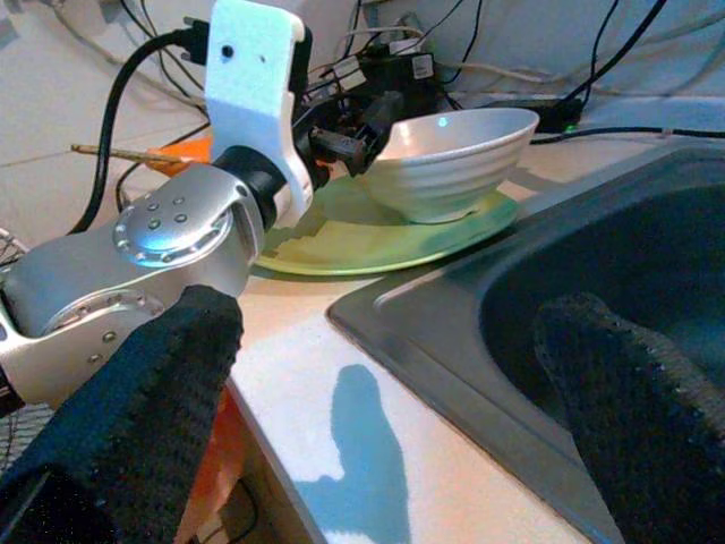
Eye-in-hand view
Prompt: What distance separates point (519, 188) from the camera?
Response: The camera is 432 millimetres from point (519, 188).

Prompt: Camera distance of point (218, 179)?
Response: Estimated at 217 millimetres.

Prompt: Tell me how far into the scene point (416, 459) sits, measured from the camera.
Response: Maybe 185 millimetres.

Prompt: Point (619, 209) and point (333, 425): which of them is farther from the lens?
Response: That would be point (619, 209).

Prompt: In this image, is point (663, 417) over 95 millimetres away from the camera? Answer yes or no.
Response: no

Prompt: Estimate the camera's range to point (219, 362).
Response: 89 millimetres from the camera.

